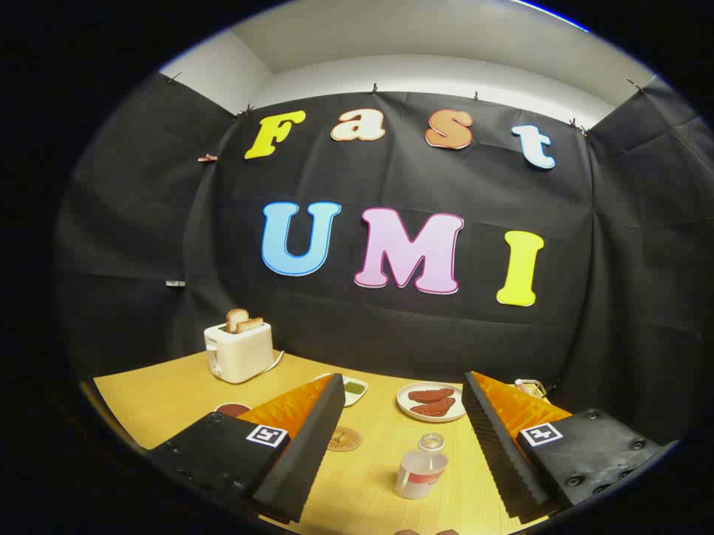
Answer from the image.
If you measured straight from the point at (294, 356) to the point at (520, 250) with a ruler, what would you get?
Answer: around 91.1 centimetres
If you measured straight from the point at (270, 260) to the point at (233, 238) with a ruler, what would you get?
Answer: around 26.8 centimetres
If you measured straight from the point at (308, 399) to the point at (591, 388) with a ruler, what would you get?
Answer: around 100.4 centimetres
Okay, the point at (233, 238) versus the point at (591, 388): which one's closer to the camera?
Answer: the point at (591, 388)
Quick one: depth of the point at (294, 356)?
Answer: around 83.0 centimetres
